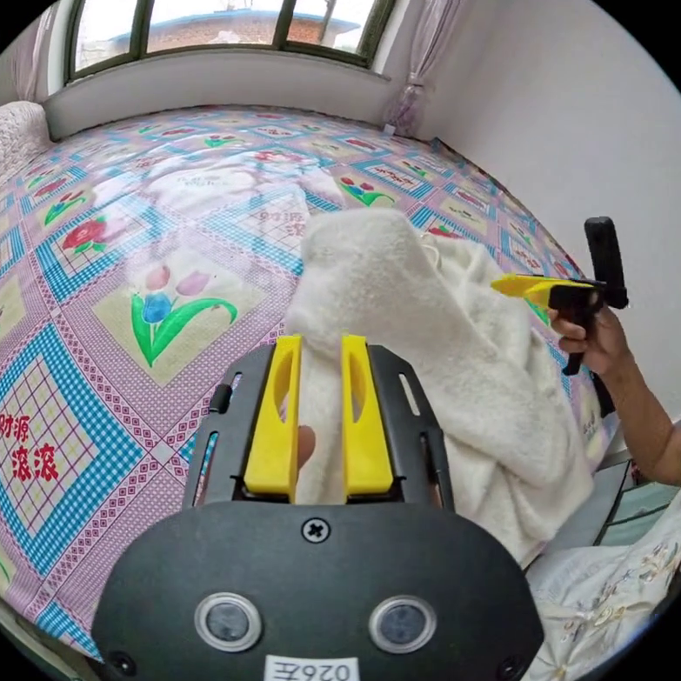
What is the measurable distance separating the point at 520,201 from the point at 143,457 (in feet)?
5.752

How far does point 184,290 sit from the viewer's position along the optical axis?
255mm

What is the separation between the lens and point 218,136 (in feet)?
1.899

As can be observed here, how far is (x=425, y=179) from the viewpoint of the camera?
764 mm

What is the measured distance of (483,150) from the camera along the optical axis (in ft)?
3.707

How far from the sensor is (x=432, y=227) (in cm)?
52.7

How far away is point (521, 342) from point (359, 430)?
0.366 metres

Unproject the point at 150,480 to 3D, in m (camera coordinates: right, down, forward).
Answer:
(-0.161, 0.121, 0.149)

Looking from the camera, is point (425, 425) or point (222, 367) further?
point (222, 367)

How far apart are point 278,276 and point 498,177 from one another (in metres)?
1.608

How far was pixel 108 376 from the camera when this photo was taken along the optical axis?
177mm

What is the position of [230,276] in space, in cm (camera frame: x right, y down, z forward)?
(-13.9, -8.3, 28.7)

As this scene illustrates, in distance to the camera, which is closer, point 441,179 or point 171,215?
point 171,215

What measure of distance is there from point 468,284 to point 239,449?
1.330ft

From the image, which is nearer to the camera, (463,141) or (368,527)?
(368,527)

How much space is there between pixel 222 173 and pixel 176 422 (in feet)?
1.732

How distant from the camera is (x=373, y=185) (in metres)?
0.568

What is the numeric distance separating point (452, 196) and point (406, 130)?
1042 millimetres

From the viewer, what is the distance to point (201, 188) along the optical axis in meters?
0.385

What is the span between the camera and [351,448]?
7.2 cm

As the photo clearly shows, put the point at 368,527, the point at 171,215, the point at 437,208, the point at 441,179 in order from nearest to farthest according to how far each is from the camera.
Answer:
the point at 368,527 → the point at 171,215 → the point at 437,208 → the point at 441,179

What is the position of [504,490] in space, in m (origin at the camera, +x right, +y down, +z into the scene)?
(0.186, 0.165, 0.208)

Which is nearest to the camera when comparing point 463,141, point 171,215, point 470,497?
point 470,497
